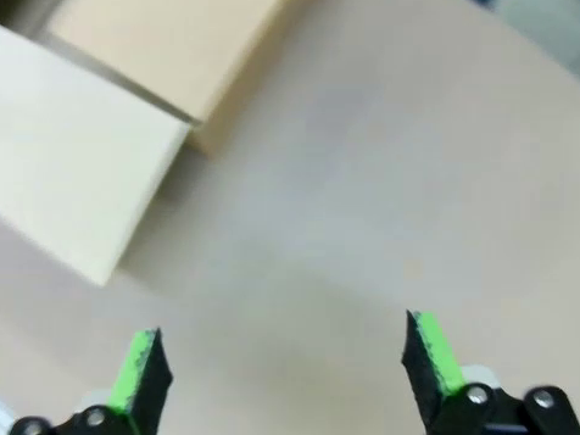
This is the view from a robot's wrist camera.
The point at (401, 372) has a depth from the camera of 0.356 metres.
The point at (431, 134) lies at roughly 0.375 metres from the camera.
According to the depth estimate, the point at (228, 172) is 0.370 metres from the camera.
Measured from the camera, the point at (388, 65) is 0.380 metres away.
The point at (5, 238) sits 0.363 metres from the camera.
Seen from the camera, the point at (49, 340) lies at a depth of 0.357 metres.
